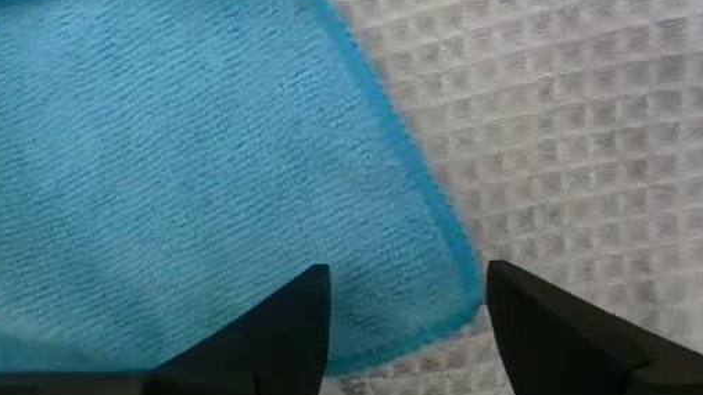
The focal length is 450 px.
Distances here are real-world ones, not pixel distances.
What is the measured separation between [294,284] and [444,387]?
0.164 feet

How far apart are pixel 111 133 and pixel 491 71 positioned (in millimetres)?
99

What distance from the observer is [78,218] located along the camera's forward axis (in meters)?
0.122

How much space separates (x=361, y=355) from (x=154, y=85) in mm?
88

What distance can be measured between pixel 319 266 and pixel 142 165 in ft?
0.185

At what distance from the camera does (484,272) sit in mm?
110

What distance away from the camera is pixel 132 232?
12.1 centimetres

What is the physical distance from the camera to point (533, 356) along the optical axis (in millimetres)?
80

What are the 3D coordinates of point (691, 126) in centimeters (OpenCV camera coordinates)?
(7.9, -1.6, 10.1)

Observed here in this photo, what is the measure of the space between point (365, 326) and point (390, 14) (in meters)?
0.078

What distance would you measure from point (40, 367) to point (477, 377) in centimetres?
11.7

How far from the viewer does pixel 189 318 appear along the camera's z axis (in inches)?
4.70

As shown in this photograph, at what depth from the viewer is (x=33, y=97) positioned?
0.123 metres

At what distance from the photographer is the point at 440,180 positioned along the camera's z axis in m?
0.111

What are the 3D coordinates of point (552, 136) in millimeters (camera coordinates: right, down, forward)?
(47, -14, 104)

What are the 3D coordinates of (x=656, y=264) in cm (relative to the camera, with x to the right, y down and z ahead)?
(7.2, 1.6, 10.3)

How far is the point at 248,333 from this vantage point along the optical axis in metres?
0.070

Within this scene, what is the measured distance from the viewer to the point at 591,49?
0.338 ft
